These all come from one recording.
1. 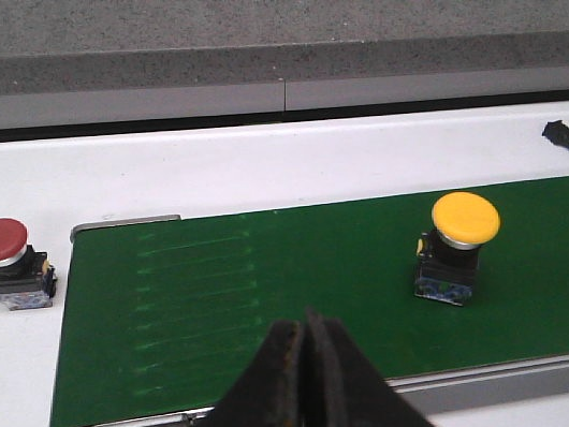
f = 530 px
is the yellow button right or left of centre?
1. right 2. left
1
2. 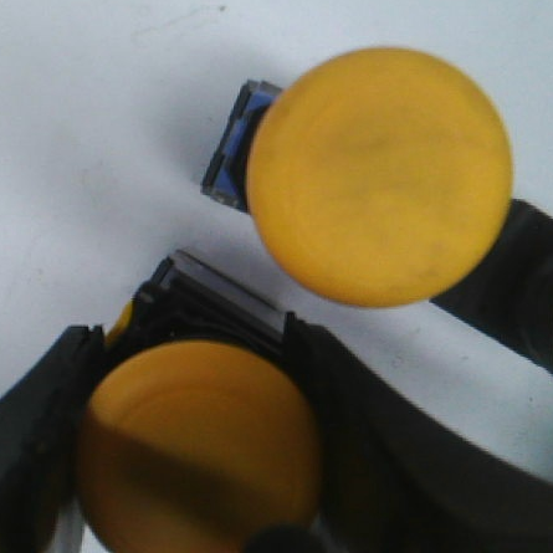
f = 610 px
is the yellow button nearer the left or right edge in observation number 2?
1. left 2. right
2
